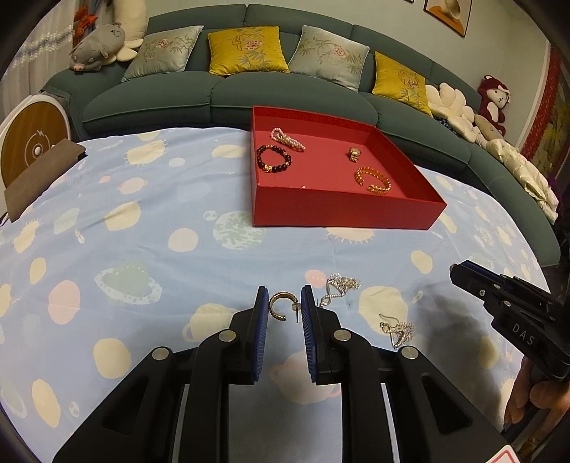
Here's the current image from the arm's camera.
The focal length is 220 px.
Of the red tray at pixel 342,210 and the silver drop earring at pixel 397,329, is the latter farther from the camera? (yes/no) no
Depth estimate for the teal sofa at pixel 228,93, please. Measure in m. Depth: 0.705 m.
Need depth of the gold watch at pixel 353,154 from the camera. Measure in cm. Roughly 34.3 cm from the viewpoint.
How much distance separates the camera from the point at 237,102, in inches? Maybe 28.3 in.
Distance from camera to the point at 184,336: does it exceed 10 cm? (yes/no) yes
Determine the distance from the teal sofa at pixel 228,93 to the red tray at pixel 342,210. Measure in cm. I get 78.4 cm.
